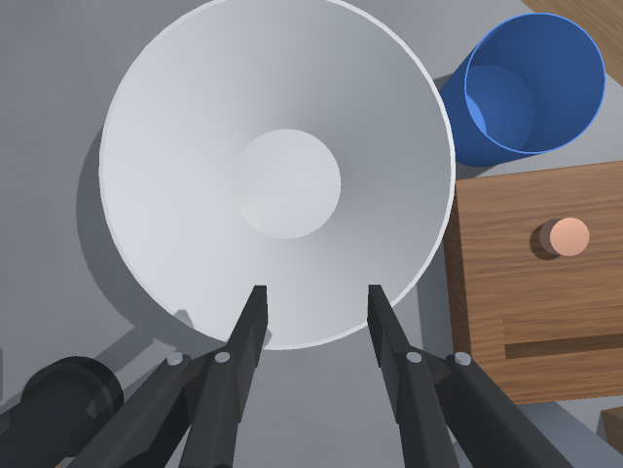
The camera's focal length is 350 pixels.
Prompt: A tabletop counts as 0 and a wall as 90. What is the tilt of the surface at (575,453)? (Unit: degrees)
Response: 90°

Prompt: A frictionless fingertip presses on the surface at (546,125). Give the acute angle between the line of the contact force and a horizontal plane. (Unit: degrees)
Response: 1°

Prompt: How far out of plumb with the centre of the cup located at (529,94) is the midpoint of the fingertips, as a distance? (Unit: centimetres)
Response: 19.5 cm

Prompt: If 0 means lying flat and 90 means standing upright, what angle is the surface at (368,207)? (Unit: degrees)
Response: 48°

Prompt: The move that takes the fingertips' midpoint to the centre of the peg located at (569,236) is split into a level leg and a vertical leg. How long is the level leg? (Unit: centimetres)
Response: 19.0 cm

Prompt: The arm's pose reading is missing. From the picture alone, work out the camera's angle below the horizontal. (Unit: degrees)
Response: 86°

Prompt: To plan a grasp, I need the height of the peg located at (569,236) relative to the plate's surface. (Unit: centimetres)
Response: 1.3 cm

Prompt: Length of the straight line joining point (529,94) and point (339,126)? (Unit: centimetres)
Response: 17.2 cm

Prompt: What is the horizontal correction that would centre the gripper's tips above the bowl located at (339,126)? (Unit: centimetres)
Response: 7.7 cm

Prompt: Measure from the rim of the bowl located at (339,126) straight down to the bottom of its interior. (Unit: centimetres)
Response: 7.9 cm

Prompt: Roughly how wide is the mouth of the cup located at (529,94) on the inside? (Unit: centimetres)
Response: 9.1 cm

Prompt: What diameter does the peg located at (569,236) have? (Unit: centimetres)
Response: 2.9 cm

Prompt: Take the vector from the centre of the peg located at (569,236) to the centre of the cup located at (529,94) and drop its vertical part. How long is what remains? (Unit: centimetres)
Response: 11.3 cm

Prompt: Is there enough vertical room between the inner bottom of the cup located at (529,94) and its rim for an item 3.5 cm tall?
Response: yes

